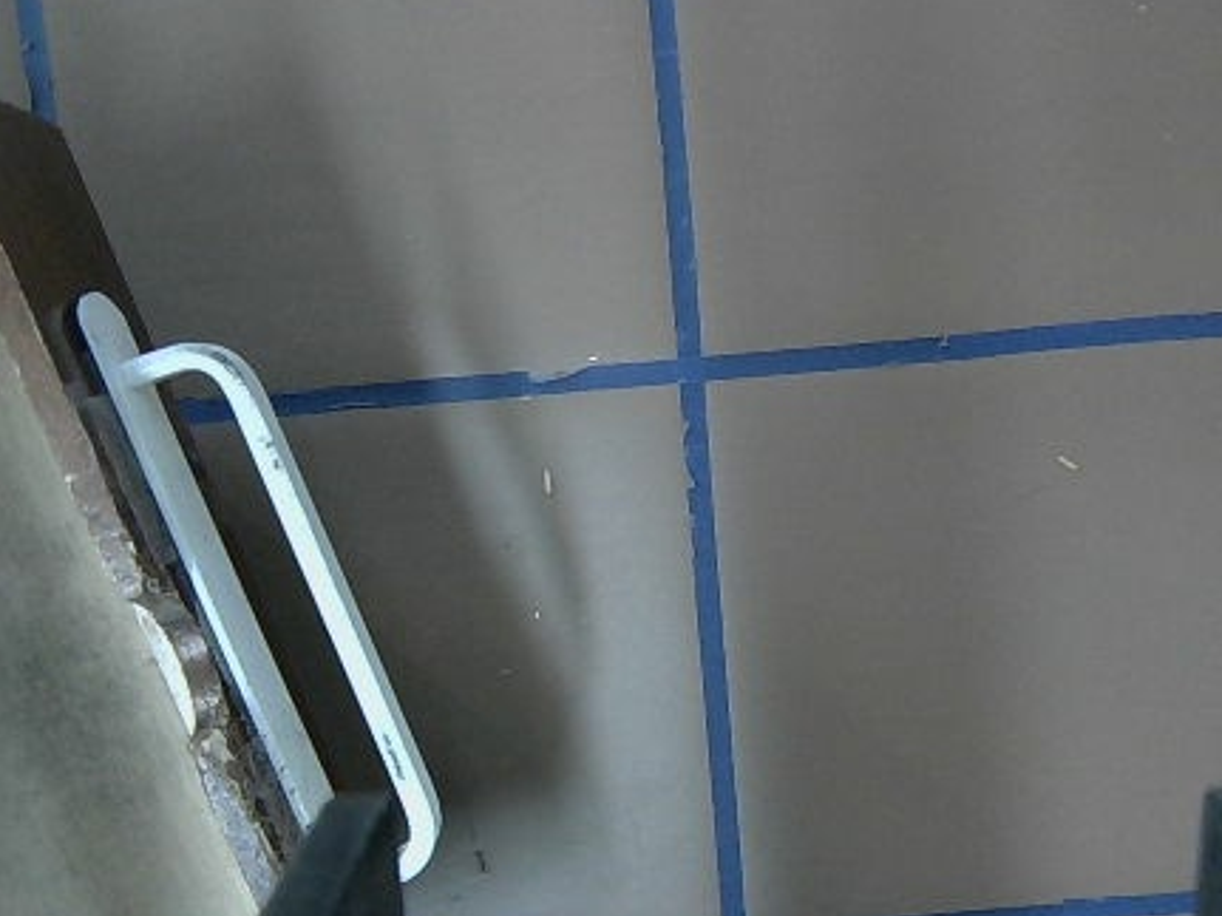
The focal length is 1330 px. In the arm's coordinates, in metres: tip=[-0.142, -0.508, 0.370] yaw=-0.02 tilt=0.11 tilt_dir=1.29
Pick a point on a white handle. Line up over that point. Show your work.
White handle: at (131, 372)
Going straight down, the gripper lands at: (725, 512)
Error right in the picture ≈ -0.162 m
Error up in the picture ≈ 0.058 m
Picture right, in the arm's axes = (cos(yaw), sin(yaw)) = (cos(-0.02), sin(-0.02)) = (1.000, -0.020)
Picture up, in the arm's axes = (-sin(yaw), cos(yaw)) = (0.020, 1.000)
Move = error right × picture right + error up × picture up = -0.162 × (1.000, -0.020) + 0.058 × (0.020, 1.000) = (-0.161, 0.061) m
Target = tip + move = (-0.142, -0.508) + (-0.161, 0.061) = (-0.303, -0.447) m
Length of the move = √((-0.161)² + 0.061²) = 0.172 m
Lined up before moving (within 0.02 m)? 0.172 ≥ 0.02, so no
